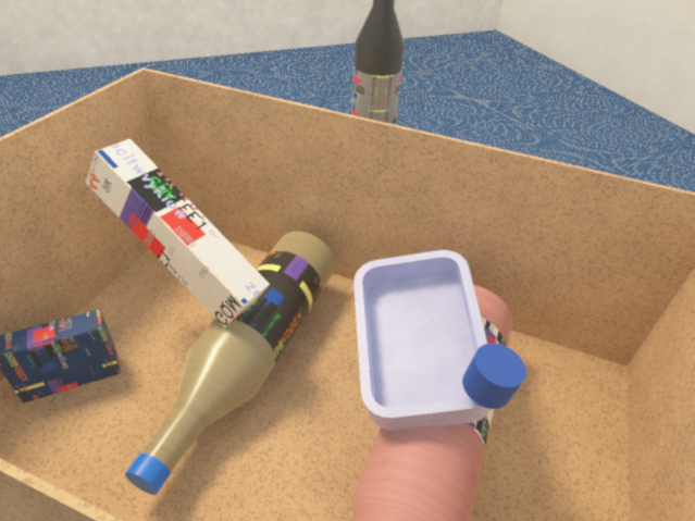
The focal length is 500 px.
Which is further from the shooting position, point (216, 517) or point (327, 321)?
point (327, 321)

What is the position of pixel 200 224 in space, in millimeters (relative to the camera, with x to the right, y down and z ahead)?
(-133, -33, 454)

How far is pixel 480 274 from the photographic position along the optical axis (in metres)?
0.56

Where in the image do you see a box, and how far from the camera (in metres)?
(175, 231), 0.436 metres

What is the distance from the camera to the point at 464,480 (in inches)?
14.68

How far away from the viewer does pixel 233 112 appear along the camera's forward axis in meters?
0.55

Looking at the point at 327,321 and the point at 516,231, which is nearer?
the point at 516,231

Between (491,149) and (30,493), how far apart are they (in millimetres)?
418

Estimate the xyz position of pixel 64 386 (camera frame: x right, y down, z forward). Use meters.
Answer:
(-0.278, 0.124, 0.493)

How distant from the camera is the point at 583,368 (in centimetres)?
55.1

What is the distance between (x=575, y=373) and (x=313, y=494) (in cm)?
30.8

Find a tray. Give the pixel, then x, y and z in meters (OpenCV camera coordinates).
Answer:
(417, 339), at (0.061, 0.069, 0.437)

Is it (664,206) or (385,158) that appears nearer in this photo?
(664,206)

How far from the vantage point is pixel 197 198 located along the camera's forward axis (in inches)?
25.86

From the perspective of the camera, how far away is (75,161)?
20.13 inches

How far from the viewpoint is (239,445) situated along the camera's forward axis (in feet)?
1.52

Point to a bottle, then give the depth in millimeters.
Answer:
(237, 354), 454 millimeters

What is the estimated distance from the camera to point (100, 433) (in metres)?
0.47

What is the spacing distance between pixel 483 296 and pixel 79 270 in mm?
438

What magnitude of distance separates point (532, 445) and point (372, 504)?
199 millimetres
